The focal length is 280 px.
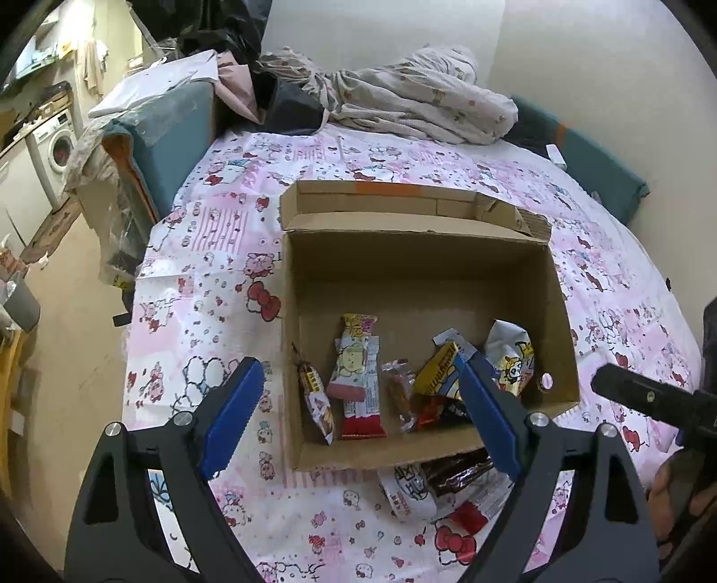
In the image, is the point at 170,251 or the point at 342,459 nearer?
the point at 342,459

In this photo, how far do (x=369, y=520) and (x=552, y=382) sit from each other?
0.799ft

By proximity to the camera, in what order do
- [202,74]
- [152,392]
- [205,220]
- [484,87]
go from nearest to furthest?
[152,392], [205,220], [202,74], [484,87]

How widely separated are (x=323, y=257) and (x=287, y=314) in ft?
0.246

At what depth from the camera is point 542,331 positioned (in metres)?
0.266

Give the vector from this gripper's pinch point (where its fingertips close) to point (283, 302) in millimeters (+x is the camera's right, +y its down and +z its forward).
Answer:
(-54, -24, 60)

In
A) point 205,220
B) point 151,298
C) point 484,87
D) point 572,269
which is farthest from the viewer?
point 484,87

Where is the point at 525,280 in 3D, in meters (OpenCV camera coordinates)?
(0.203, -0.009, 0.296)

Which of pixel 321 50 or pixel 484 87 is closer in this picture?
pixel 321 50

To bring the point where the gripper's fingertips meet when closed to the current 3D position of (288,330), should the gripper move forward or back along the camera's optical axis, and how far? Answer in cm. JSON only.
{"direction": "forward", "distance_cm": 6.5}

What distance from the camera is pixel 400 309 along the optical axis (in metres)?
0.309

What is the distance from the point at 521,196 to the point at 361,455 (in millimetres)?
712

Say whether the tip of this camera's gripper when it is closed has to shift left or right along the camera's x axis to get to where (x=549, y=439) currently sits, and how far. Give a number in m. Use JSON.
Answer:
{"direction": "right", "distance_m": 0.055}

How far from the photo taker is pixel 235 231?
16.02 inches

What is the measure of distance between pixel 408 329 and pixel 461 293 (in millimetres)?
87

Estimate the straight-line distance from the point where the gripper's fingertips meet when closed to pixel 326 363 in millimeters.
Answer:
154

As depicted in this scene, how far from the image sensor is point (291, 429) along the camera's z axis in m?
0.166

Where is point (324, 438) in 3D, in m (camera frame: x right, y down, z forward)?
(-0.034, 0.143, 0.232)

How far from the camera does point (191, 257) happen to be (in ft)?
1.183

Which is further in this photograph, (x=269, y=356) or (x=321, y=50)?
(x=321, y=50)

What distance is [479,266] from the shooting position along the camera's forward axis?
0.300 metres

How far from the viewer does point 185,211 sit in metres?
0.402

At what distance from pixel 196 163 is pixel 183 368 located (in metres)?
0.526

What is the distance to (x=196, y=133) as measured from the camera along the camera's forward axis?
0.510 meters

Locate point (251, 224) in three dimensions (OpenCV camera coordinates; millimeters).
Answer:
(-180, -103, 425)

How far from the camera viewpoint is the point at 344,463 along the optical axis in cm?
16.5

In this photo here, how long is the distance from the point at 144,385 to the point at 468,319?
41.3cm
